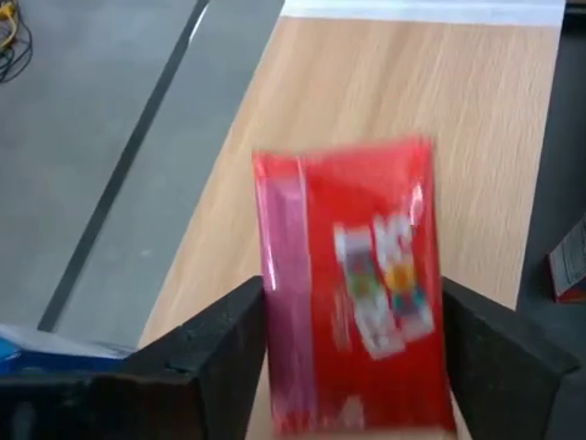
> How far does the point at 437,28 lie from the point of view of this shot? Answer in centimetres. Use a full sentence.
Relative to the camera, the point at 437,28 sits at a depth of 26 cm.
> How far away does the point at 97,67 sit from the point where this was shot? Answer in centimetres. Use a full sentence.
Relative to the camera, the point at 97,67 sits at a depth of 187 cm.
> Camera-to-point at 394,130 range? Answer in centimetres. Use a full sentence.
The camera's distance to the point at 394,130 comes out to 24 cm.
